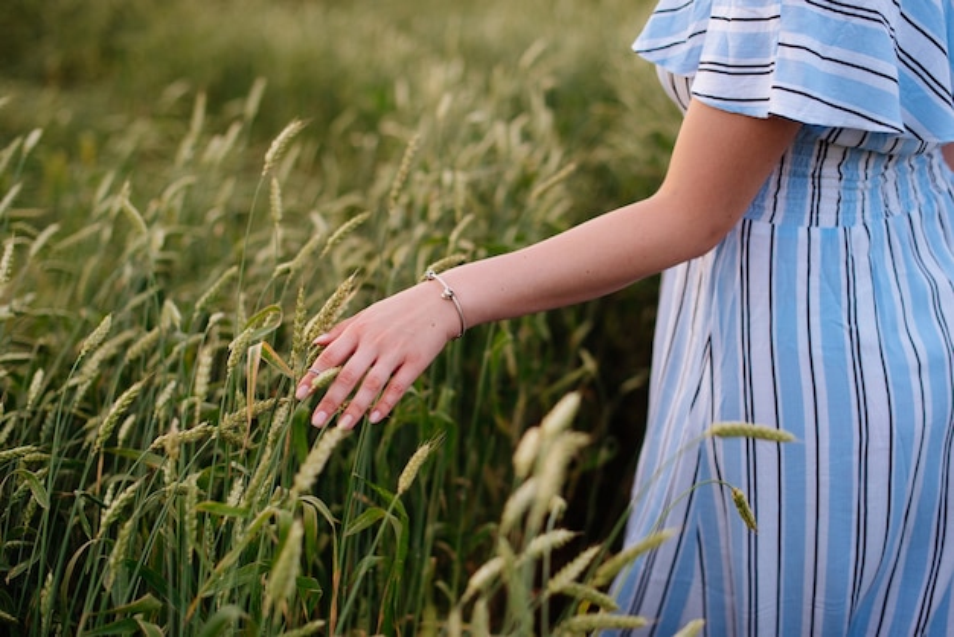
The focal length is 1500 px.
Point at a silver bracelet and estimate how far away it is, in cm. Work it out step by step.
Position in the image: (450, 297)
Edge pixels: (432, 270), (465, 331)
Size in pixels = √((465 - 432)² + (331 - 270)²) = 69 px
Actual size ≈ 6.2 cm
Depth = focal length × actual size / size in pixels = 1500 × 6.2 / 69 = 134.8 cm
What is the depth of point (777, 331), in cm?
146.8
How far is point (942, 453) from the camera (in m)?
1.48
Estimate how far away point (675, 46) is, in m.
1.45
